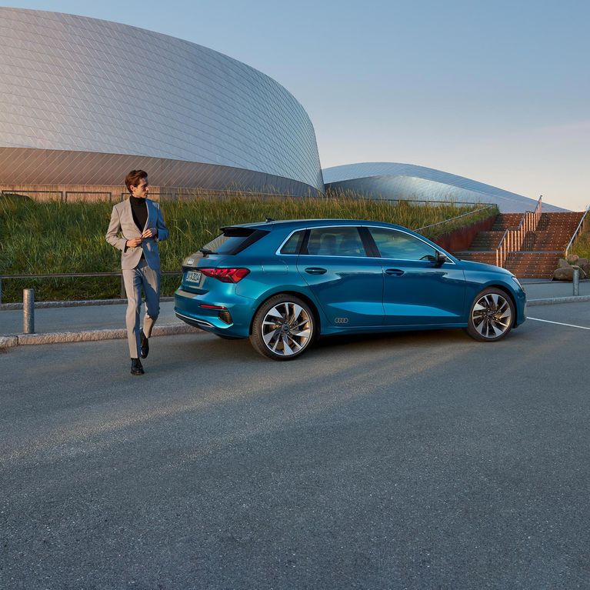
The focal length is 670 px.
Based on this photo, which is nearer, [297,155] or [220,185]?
[220,185]

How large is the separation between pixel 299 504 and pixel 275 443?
1075 millimetres

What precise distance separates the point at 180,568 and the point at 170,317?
8.69 meters

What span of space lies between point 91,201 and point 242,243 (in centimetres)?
1819

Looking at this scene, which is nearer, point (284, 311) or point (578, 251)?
point (284, 311)

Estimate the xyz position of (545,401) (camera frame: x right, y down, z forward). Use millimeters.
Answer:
(2137, 911, 5703)

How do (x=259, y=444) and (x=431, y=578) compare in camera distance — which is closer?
(x=431, y=578)

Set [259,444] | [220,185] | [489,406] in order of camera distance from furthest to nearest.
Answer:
[220,185] → [489,406] → [259,444]

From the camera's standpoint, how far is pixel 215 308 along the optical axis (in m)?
7.46

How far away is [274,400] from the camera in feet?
19.0

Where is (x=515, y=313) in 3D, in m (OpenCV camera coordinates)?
(3.00, 0.25, 9.12)

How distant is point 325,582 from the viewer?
2.67 metres

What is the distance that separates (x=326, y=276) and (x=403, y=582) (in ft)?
17.5

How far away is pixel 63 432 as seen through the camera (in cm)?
482

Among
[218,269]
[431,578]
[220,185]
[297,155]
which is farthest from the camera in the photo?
[297,155]

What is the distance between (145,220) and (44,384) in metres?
1.91

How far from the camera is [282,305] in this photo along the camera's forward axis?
7594 mm

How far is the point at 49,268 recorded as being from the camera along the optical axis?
16391mm

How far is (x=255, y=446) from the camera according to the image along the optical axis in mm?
4457

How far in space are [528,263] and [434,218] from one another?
13.9 ft

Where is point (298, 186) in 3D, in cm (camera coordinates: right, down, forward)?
(27, -957, 5903)

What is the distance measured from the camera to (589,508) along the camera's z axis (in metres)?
3.42

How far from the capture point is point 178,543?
9.89ft
